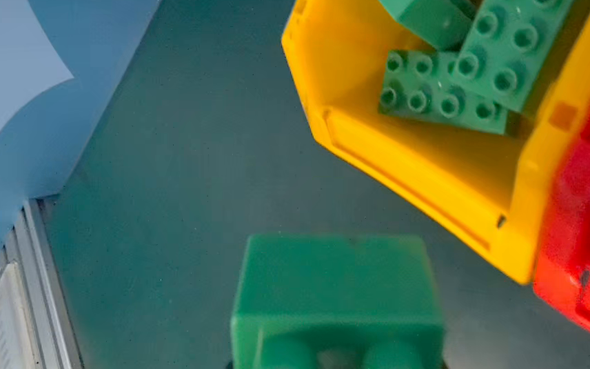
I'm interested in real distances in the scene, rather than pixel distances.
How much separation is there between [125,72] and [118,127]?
0.06m

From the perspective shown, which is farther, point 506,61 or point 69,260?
point 69,260

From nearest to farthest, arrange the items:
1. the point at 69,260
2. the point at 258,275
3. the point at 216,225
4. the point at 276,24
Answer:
the point at 258,275 → the point at 276,24 → the point at 216,225 → the point at 69,260

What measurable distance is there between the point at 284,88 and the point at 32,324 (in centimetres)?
37.8

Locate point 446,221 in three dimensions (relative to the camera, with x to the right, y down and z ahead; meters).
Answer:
(0.062, 0.013, 0.190)

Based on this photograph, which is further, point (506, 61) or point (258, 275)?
point (506, 61)

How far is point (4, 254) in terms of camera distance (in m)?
0.57

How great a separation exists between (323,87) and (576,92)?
0.10m

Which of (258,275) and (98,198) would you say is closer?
(258,275)

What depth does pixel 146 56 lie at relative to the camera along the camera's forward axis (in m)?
0.42

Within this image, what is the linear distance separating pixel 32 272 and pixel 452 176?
1.580 feet

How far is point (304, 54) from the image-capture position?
0.19 m

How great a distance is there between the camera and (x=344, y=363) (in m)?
0.07

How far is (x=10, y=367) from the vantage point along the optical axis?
52.9 cm

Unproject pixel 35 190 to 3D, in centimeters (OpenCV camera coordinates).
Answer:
(-28.5, 0.2, 52.7)

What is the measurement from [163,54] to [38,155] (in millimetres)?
196

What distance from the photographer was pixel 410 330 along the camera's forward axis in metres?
0.07

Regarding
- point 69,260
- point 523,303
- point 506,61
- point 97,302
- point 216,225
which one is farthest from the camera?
point 69,260

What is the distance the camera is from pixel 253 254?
0.08 m

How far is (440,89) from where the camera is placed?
200 millimetres

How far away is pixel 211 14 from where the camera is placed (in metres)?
0.36

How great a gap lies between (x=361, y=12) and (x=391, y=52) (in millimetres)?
25

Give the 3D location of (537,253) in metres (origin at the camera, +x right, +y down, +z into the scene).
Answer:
(0.081, 0.021, 0.157)
